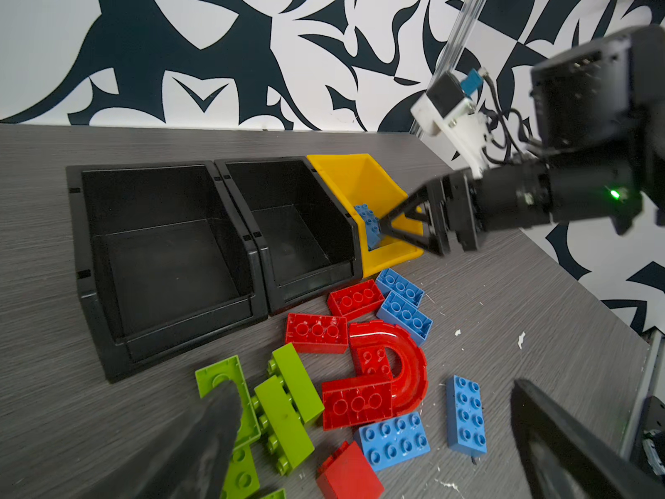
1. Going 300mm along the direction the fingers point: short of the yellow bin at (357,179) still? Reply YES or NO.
YES
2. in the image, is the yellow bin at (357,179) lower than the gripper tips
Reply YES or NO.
NO
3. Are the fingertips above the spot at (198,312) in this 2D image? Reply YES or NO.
NO
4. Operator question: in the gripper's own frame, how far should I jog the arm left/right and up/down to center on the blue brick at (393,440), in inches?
Right 0.9in, down 7.0in
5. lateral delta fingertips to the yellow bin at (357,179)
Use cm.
Left 1.7cm
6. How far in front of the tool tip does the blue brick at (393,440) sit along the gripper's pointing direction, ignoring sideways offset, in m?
Roughly 0.088m
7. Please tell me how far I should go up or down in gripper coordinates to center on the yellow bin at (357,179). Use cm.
Down 4.5cm
